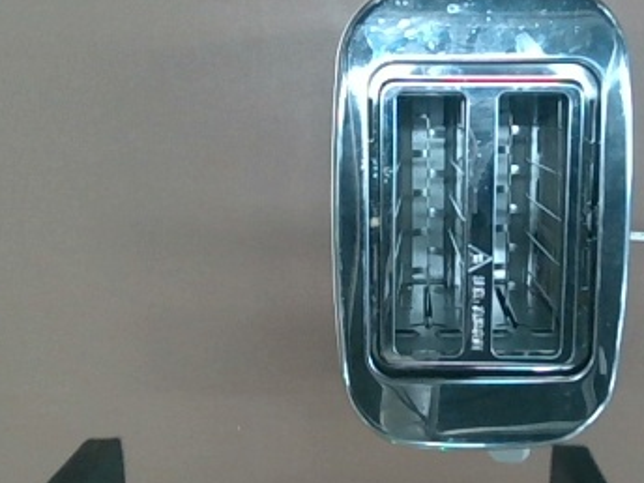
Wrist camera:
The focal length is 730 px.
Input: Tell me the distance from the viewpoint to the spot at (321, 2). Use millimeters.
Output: 532 mm
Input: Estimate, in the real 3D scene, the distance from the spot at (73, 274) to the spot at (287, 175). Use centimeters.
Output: 18.8 cm
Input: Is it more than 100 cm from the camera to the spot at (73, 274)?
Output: no
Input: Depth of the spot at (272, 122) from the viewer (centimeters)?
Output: 55.3 cm
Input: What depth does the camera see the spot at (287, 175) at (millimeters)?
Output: 559 mm
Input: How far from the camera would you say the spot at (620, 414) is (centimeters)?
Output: 56.1 cm
